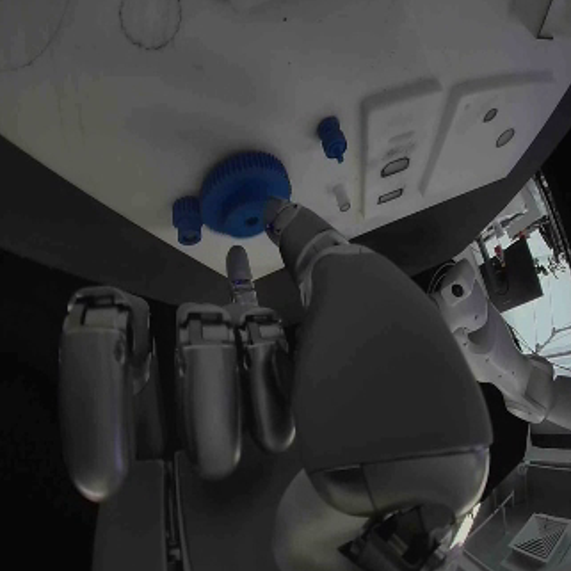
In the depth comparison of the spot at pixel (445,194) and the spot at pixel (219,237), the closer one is the spot at pixel (219,237).
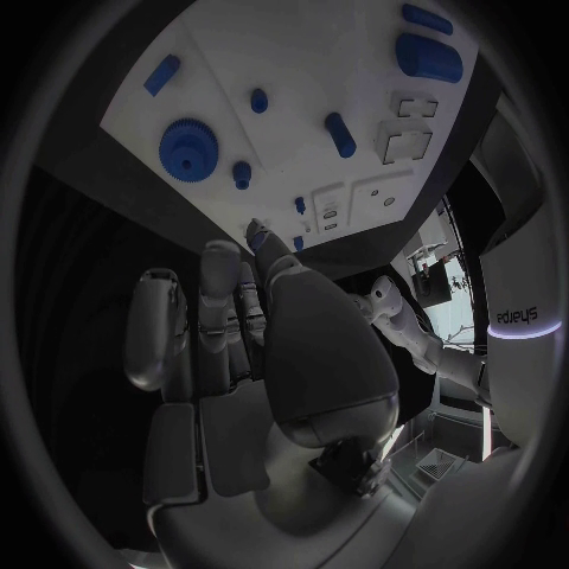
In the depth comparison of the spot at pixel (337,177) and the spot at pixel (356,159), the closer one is the spot at pixel (356,159).
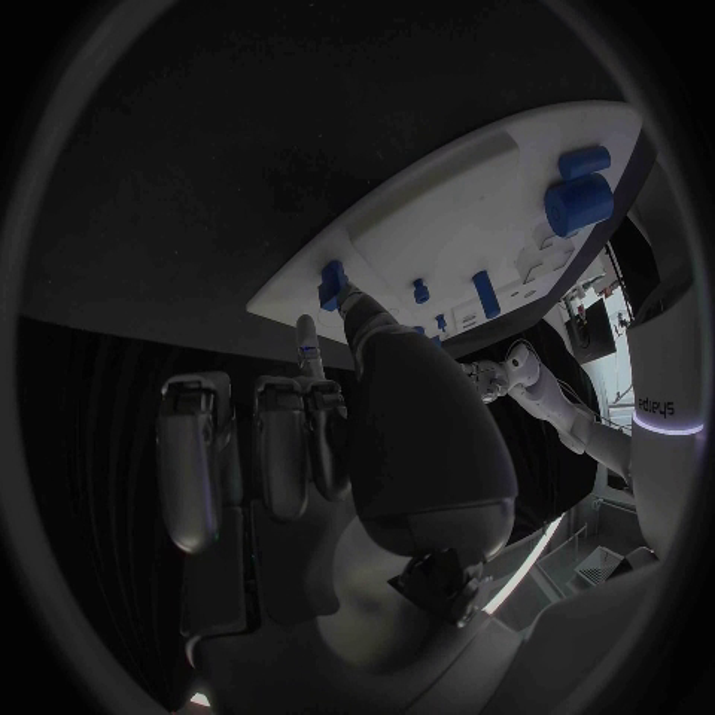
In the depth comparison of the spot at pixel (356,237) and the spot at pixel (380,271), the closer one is the spot at pixel (356,237).
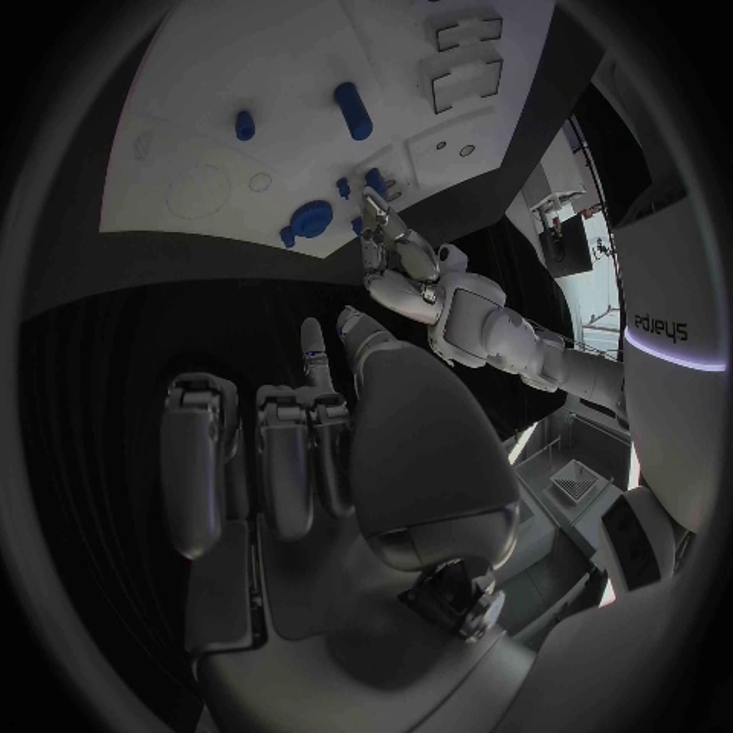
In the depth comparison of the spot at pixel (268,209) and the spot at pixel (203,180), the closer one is the spot at pixel (203,180).
